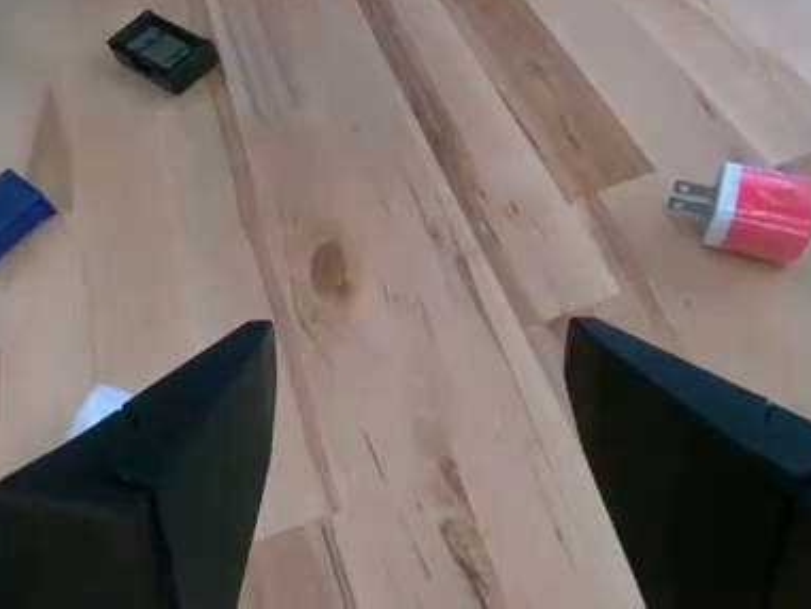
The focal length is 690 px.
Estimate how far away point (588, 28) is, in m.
0.370
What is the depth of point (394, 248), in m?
0.309
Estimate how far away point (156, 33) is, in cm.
41.2
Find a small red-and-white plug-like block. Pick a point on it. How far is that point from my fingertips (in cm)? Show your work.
Where the fingertips would meet: pixel (436, 343), depth: about 10.9 cm
Small red-and-white plug-like block: pixel (760, 205), depth: about 25.8 cm
Forward = object depth - fingertip depth = 25.8 - 10.9 = 14.9 cm
Right of the fingertips: about 13.7 cm
Down from the fingertips: about -2.6 cm
Straight-line distance = sqrt(forward^2 + right^2 + down^2) = sqrt(14.9^2 + 13.7^2 + (-2.6)^2) = 20.4 cm
